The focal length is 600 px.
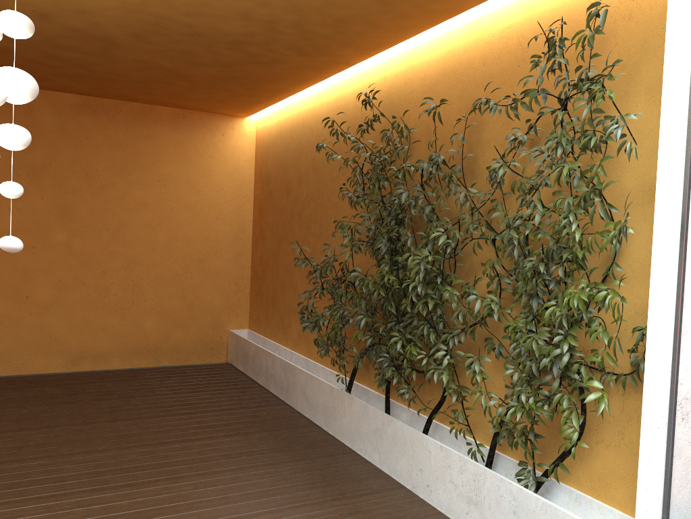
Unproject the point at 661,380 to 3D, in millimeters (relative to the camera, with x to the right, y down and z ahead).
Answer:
(1229, 471, 2326)

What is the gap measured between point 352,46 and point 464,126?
1.17 meters

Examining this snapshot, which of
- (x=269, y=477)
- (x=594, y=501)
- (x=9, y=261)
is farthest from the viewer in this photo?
(x=9, y=261)

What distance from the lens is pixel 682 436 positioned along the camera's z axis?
7.61 feet

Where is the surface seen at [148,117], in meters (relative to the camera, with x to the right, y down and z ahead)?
(-2.23, -1.60, 6.78)

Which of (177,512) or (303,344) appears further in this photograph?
(303,344)

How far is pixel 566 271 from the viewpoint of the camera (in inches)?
110

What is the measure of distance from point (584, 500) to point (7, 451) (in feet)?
12.3

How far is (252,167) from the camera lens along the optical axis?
24.2 feet

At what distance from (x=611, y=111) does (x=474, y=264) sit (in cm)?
121

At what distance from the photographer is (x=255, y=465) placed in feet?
13.5

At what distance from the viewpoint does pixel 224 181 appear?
7.22 meters

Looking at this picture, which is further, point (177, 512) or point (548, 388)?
point (177, 512)

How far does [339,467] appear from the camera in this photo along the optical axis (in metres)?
4.14

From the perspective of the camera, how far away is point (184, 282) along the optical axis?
707 cm

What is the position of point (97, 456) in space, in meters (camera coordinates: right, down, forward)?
(-1.72, 1.36, 4.15)

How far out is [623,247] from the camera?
2.77m

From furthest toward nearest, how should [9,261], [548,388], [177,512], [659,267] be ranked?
[9,261], [177,512], [548,388], [659,267]

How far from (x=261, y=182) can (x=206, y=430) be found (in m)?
3.29

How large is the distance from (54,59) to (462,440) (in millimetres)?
4476

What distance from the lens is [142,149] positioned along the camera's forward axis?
22.2ft

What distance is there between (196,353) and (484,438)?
14.6 ft

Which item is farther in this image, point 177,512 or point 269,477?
point 269,477
